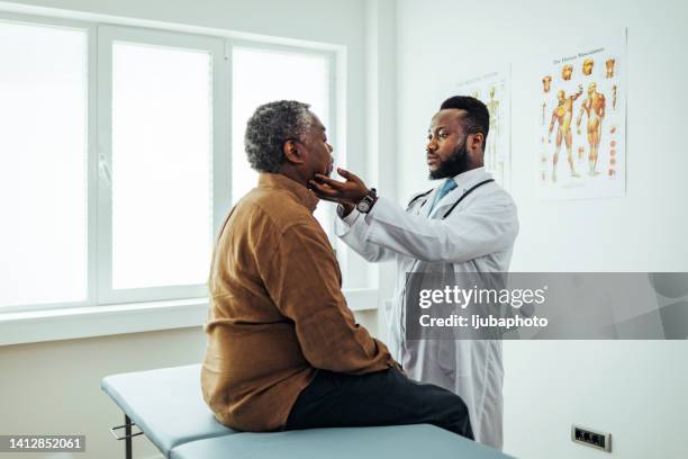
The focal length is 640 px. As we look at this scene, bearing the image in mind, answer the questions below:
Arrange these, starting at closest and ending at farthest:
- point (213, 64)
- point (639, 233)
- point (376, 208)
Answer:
point (376, 208)
point (639, 233)
point (213, 64)

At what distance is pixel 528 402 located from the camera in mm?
2717

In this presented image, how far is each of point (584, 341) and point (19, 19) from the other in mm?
2737

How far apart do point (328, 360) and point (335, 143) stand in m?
2.34

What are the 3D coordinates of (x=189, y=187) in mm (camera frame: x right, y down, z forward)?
(-788, -215, 3258)

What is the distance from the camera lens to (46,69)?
2928 millimetres

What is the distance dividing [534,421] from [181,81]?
2312 mm

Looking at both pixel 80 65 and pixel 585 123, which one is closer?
pixel 585 123

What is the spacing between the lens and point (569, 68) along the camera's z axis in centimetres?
248

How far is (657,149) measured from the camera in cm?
216

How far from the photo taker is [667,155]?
213 cm

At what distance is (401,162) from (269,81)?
2.79 ft

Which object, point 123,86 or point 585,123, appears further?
point 123,86

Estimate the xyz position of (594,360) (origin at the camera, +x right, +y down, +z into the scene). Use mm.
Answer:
(943, 494, 2410)

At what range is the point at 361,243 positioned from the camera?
1.95 meters

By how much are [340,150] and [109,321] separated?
1548 millimetres

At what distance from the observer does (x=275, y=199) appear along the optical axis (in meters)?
1.50

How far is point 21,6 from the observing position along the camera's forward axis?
2.75m

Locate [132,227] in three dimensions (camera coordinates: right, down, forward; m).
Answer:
(-1.03, -0.01, 3.11)

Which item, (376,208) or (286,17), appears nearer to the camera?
(376,208)

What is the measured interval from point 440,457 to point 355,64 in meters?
2.66

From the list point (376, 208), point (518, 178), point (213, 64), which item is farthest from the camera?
point (213, 64)

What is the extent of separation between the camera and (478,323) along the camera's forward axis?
1954 mm
